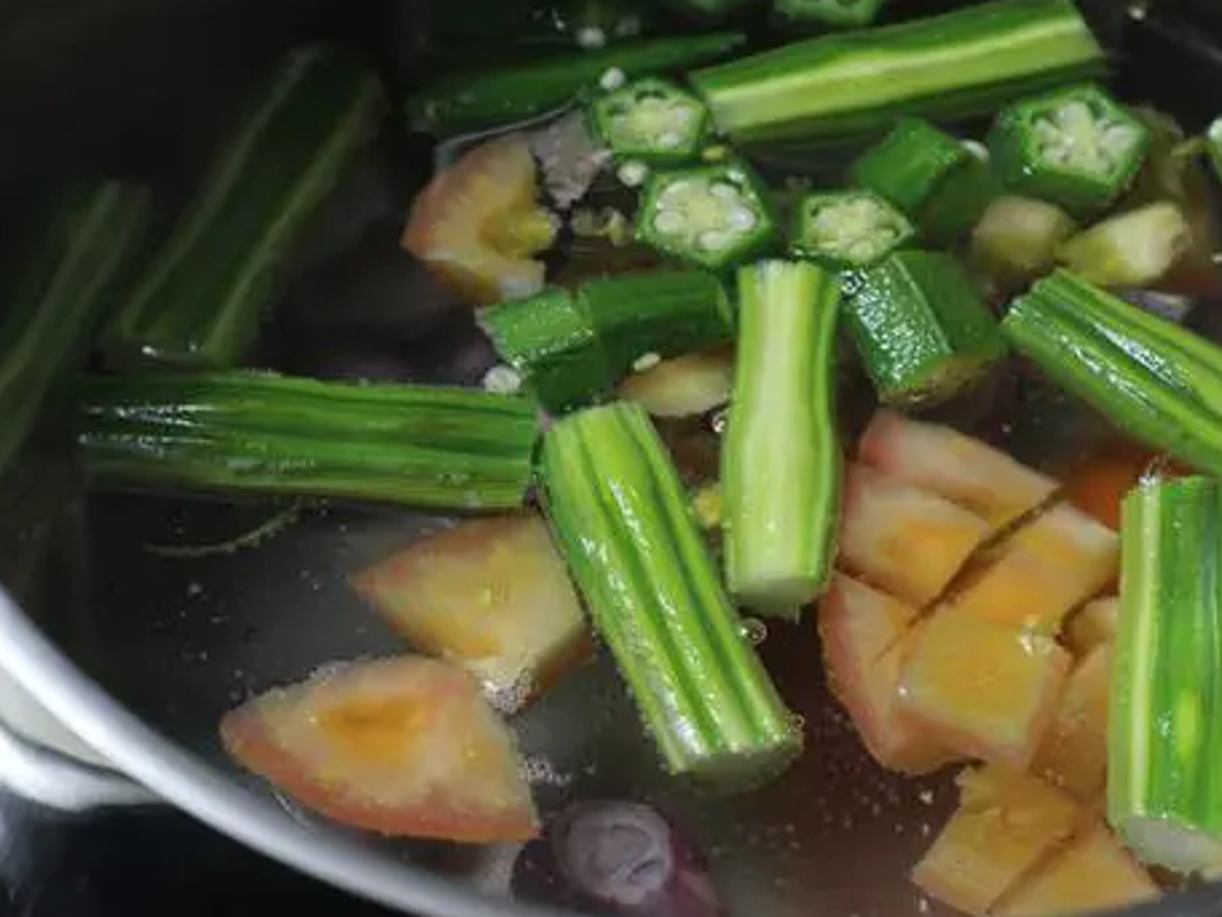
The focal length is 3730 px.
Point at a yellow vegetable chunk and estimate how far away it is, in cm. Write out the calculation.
Pixel: (982, 687)
Edge pixels: (907, 652), (1051, 719)
Size in pixels = √((1051 − 907)² + (719 − 652)²) = 159 px
True size ≈ 2.0 cm
Distance from the camera = focal length × true size / size in pixels = 3730 × 2.0 / 159 = 46.9 cm
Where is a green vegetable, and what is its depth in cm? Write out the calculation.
Pixel: (306, 441)
Edge pixels: (81, 424), (531, 451)
Size in pixels = √((531 − 81)² + (451 − 424)²) = 451 px
True size ≈ 6.0 cm
Distance from the camera = focal length × true size / size in pixels = 3730 × 6.0 / 451 = 49.6 cm
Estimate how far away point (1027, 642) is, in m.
0.469
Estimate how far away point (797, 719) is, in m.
0.476
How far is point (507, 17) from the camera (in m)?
0.557
